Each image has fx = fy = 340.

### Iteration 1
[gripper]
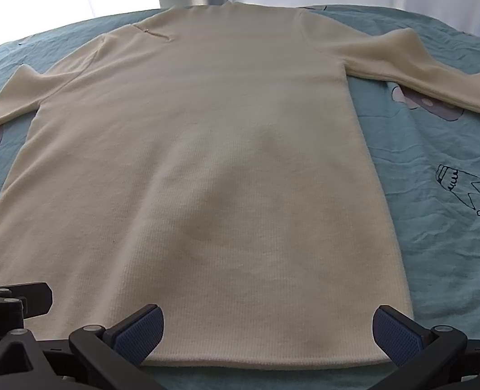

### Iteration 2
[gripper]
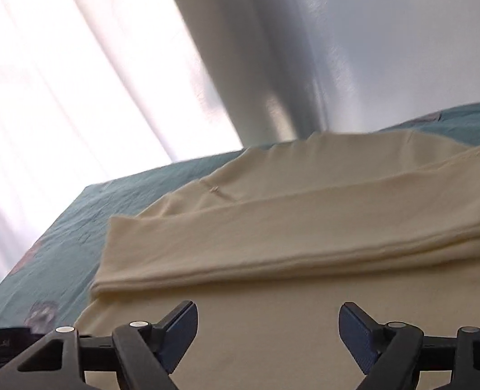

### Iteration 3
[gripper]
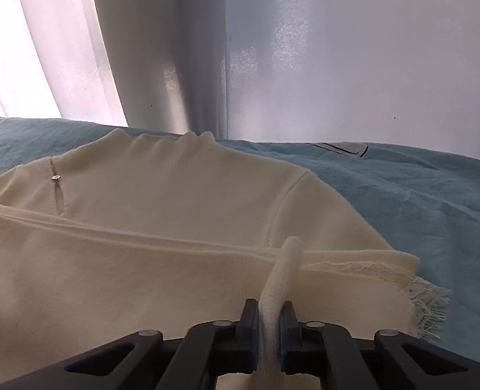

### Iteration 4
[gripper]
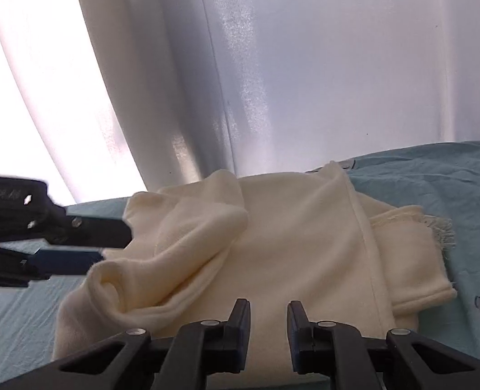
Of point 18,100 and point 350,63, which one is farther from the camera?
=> point 18,100
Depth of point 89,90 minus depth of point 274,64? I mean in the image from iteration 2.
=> ~145 mm
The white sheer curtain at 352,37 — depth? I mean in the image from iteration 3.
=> ~317 mm
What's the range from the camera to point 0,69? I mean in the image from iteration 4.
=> ~474 mm
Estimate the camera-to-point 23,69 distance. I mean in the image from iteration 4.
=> ~467 mm
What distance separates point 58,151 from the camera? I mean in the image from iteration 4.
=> ~558 mm
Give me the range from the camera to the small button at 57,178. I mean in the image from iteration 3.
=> ~326 mm
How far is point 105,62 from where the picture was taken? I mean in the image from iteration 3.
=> ~433 mm
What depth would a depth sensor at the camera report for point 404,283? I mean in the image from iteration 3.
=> ~162 mm
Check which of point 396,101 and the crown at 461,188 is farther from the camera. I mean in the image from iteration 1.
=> point 396,101
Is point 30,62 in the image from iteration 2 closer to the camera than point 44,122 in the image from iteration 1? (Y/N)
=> N
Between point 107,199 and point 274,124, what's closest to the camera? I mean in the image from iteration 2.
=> point 274,124
